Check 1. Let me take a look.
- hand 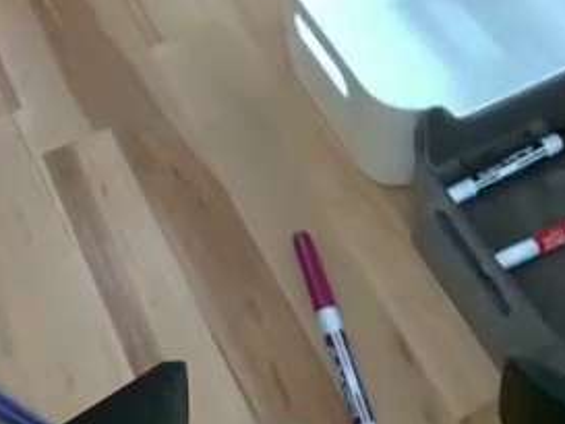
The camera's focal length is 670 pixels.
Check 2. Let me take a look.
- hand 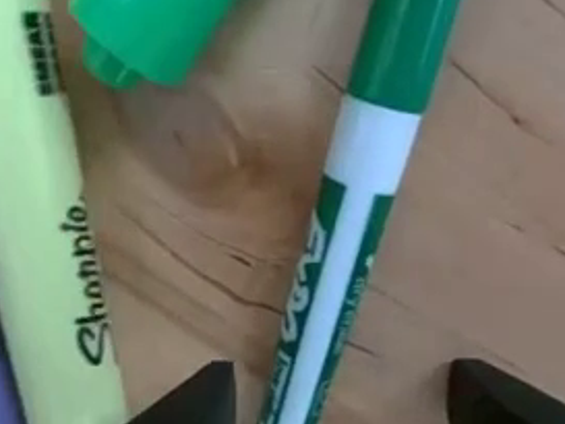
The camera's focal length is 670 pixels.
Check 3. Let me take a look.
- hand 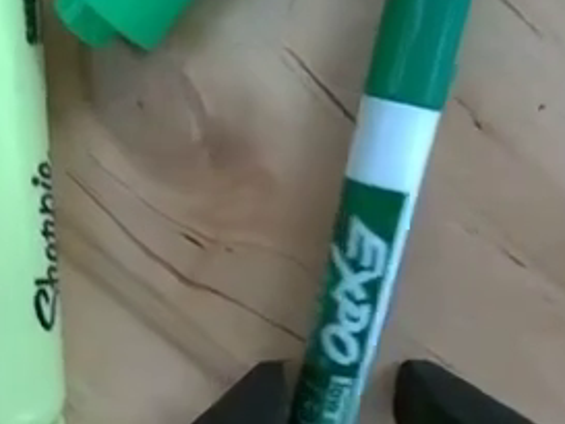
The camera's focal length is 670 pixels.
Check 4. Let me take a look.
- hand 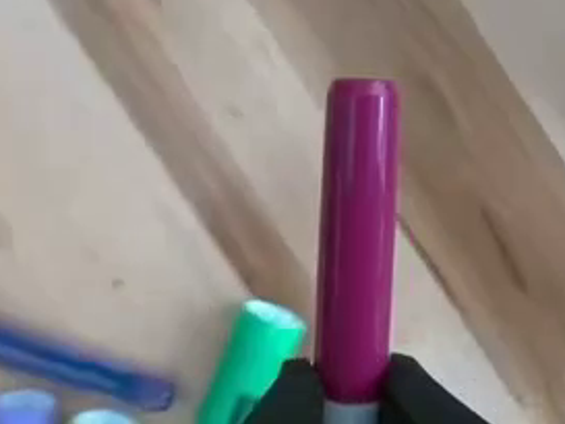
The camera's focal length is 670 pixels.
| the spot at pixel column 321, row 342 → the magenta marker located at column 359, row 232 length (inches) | 0.7 |
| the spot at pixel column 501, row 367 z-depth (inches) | 7.0 |
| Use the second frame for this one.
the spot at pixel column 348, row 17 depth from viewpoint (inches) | 3.6 |
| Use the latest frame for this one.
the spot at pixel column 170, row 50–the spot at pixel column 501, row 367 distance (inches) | 4.9 |
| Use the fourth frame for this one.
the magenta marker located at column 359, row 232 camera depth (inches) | 3.7 |
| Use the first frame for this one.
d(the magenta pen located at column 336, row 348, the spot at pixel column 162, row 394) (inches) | 10.0 |
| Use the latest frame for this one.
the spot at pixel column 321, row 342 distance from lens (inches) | 3.8 |
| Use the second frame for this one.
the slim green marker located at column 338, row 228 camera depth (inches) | 3.4 |
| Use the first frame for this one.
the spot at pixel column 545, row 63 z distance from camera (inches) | 16.9 |
